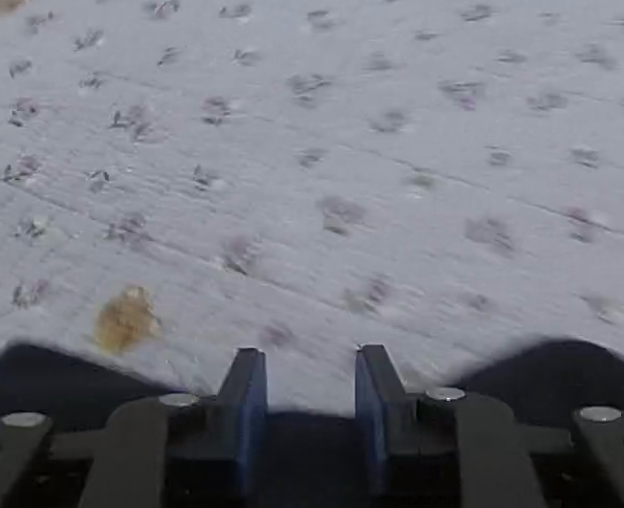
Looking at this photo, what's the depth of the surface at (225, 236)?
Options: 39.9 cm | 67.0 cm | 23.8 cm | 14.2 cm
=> 23.8 cm
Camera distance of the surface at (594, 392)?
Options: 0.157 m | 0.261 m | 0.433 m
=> 0.157 m
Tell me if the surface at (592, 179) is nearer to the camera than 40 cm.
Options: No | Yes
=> Yes
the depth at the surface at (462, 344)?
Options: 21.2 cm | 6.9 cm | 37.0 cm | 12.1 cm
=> 21.2 cm
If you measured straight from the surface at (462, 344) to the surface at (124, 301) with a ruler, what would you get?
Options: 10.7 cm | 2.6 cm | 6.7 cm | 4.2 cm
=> 10.7 cm
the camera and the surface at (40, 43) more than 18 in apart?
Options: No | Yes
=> No
